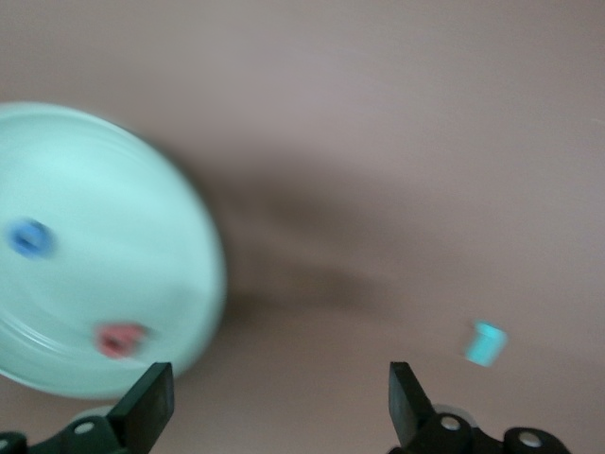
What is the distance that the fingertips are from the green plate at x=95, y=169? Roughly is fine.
I estimate 18 centimeters.

